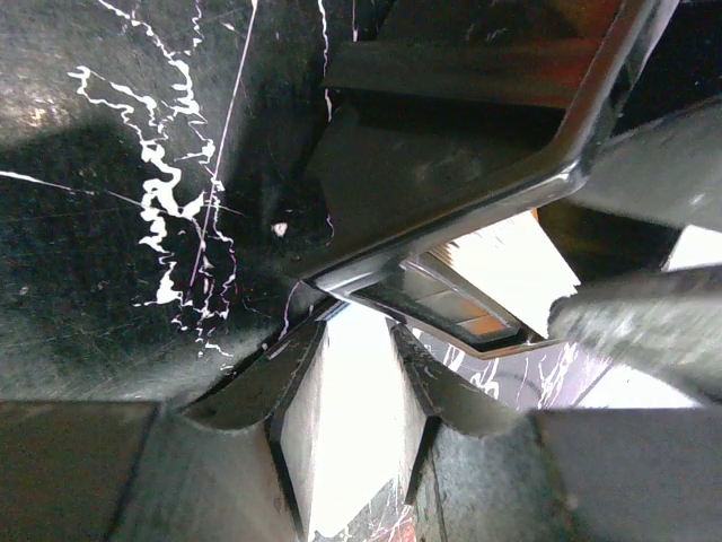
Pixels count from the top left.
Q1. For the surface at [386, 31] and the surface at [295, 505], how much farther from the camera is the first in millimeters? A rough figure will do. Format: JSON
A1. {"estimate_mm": 30}

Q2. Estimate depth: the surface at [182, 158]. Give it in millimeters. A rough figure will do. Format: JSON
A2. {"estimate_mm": 106}

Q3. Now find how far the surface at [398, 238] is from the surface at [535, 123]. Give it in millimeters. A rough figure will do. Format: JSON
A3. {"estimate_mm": 35}

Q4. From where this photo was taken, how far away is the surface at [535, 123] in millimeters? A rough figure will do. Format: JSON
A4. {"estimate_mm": 84}

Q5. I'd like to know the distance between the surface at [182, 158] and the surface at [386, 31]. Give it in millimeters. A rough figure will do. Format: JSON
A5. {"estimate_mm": 71}

